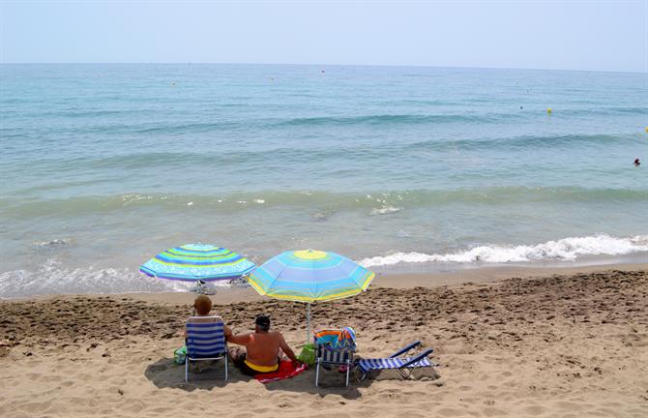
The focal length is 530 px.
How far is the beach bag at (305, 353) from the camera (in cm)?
693.4
